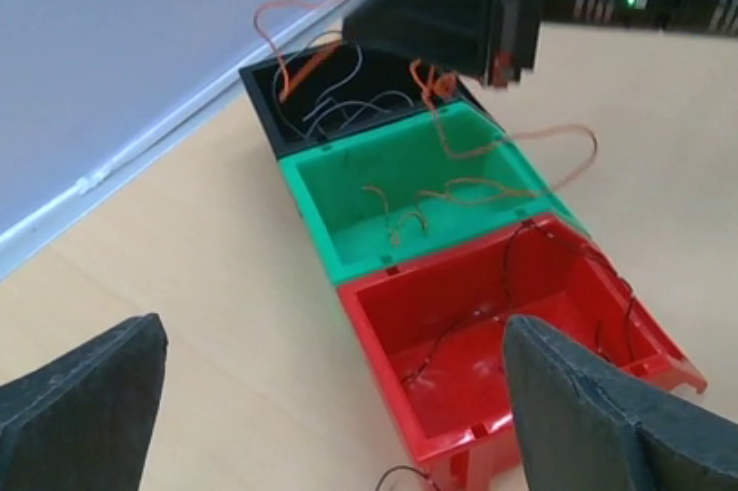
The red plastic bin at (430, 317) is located 305mm from the end effector's fingertips.
